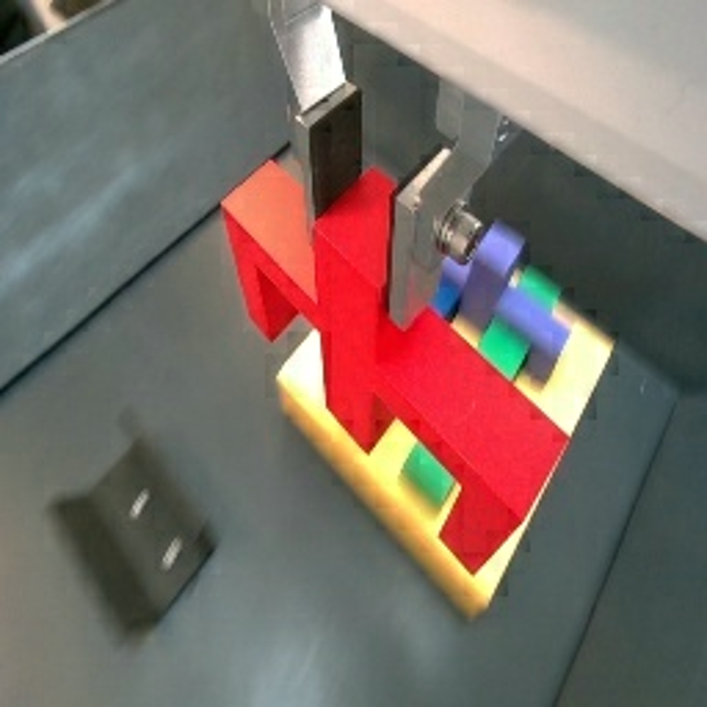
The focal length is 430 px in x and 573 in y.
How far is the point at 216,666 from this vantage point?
354 mm

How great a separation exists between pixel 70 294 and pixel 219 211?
19.1cm

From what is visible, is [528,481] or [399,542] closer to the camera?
[528,481]

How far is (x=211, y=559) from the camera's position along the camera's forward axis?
38.9cm

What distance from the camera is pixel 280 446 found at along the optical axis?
1.422 ft

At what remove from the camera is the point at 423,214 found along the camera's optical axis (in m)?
0.114

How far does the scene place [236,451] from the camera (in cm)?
43.1

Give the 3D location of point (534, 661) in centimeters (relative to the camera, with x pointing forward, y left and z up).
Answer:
(35.5, -15.7, -19.2)

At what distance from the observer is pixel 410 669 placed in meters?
0.352

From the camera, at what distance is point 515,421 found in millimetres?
150

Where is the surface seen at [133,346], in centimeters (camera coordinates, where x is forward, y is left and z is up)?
(48.2, 23.8, 0.6)

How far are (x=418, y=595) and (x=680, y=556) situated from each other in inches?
8.43

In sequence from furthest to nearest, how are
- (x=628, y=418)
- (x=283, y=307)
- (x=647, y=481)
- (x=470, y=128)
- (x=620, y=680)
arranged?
(x=628, y=418)
(x=647, y=481)
(x=620, y=680)
(x=283, y=307)
(x=470, y=128)

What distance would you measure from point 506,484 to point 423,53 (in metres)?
0.104

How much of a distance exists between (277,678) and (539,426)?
11.68 inches

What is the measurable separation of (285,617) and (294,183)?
28.7cm

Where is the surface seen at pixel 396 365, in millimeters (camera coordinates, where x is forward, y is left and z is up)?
(160, -19, -4)

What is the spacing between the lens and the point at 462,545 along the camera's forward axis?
174 mm

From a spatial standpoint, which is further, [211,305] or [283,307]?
[211,305]

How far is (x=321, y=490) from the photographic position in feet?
1.359

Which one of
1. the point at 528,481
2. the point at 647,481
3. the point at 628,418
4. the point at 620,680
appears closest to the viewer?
the point at 528,481

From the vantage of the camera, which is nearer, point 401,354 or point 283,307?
point 401,354

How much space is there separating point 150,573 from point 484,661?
0.955 ft
